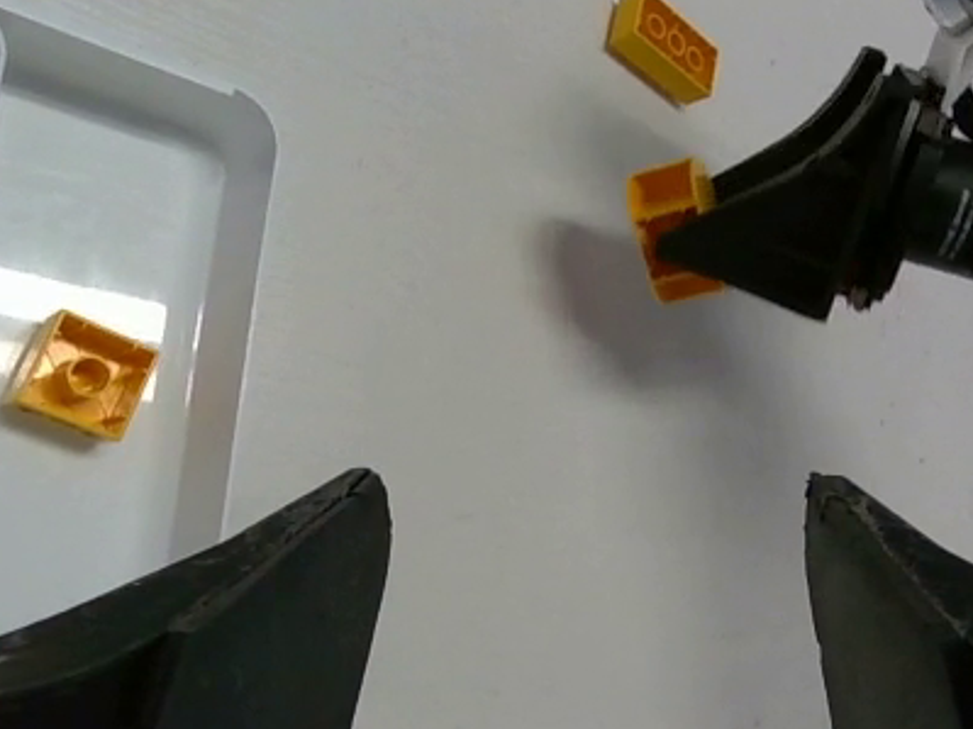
Input: Compute the lateral displacement of the white tray at pixel (47, 171) from the center of the fingertips. Tell me briefly.
Output: About 188 millimeters to the left.
Input: What distance along the pointing axis separates the jaws from the white tray at pixel (47, 171)? Tell me briefly.
Output: Approx. 170 millimeters.
